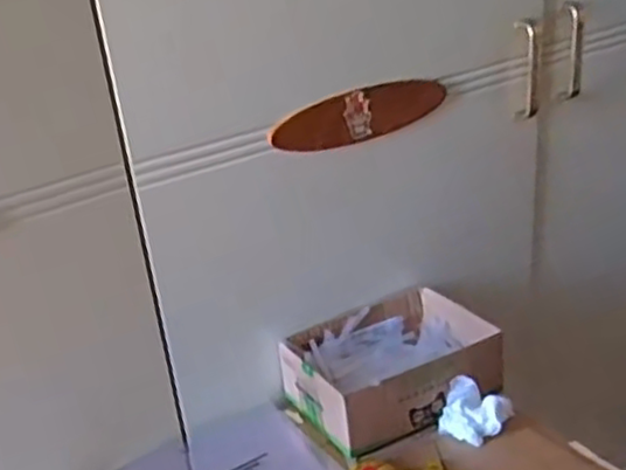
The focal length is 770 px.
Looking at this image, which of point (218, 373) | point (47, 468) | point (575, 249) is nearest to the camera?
point (47, 468)

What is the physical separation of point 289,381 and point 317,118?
264 millimetres

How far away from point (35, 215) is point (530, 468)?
19.68 inches

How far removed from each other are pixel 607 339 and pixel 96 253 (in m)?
1.024

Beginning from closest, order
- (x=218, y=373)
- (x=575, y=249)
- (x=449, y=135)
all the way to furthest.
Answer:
(x=218, y=373) → (x=449, y=135) → (x=575, y=249)

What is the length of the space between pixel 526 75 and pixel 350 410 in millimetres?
391

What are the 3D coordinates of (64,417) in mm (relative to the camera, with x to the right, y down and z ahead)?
(-230, 170, 694)

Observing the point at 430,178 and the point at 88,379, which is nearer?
the point at 88,379

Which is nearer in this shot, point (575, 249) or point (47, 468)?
point (47, 468)

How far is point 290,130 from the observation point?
70.0 cm

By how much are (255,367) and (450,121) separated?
339 millimetres

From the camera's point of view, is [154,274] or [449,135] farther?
[449,135]

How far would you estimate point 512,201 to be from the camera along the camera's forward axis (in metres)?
0.892

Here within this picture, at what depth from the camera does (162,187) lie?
700 millimetres

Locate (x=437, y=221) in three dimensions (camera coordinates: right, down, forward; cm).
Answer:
(13.9, -1.4, 87.5)

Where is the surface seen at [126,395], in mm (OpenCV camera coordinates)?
(-177, 153, 716)

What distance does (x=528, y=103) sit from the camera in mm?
827

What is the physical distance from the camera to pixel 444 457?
2.324 feet

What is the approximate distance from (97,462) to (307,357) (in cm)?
22.1

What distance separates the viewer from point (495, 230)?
89.5 cm

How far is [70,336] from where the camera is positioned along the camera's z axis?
700 millimetres

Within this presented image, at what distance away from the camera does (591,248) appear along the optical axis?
4.558 feet

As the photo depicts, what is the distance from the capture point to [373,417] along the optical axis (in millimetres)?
692
